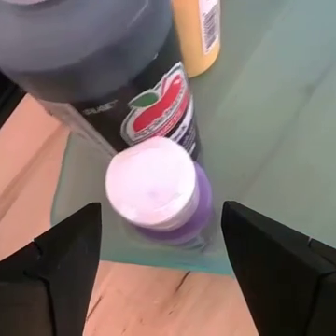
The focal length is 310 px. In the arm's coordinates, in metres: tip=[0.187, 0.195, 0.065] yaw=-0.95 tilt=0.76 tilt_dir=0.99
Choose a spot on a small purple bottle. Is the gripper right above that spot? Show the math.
Small purple bottle: pixel (161, 194)
Where the gripper would land: (169, 219)
Gap right in the picture ≈ 0.003 m
Gap up in the picture ≈ 0.003 m
Picture right, in the arm's axes = (cos(yaw), sin(yaw)) = (cos(-0.95), sin(-0.95)) = (0.582, -0.813)
Picture up, in the arm's axes = (-sin(yaw), cos(yaw)) = (0.813, 0.582)
Move = gap right × picture right + gap up × picture up = 0.003 × (0.582, -0.813) + 0.003 × (0.813, 0.582) = (0.004, -0.001) m
Goal = tip + move = (0.187, 0.195) + (0.004, -0.001) = (0.191, 0.194) m
Length of the move = √(0.004² + (-0.001)²) = 0.004 m
Lined up (within 0.02 m)? 0.004 < 0.02, so yes
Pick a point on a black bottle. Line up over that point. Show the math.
Black bottle: pixel (95, 64)
Where the gripper would land: (169, 219)
Gap right in the picture ≈ -0.001 m
Gap up in the picture ≈ 0.023 m
Picture right, in the arm's axes = (cos(yaw), sin(yaw)) = (cos(-0.95), sin(-0.95)) = (0.582, -0.813)
Picture up, in the arm's axes = (-sin(yaw), cos(yaw)) = (0.813, 0.582)
Move = gap right × picture right + gap up × picture up = -0.001 × (0.582, -0.813) + 0.023 × (0.813, 0.582) = (0.018, 0.014) m
Goal = tip + move = (0.187, 0.195) + (0.018, 0.014) = (0.205, 0.209) m
Length of the move = √(0.018² + 0.014²) = 0.023 m
Lined up to begin with (within 0.02 m)? 0.023 ≥ 0.02, so no
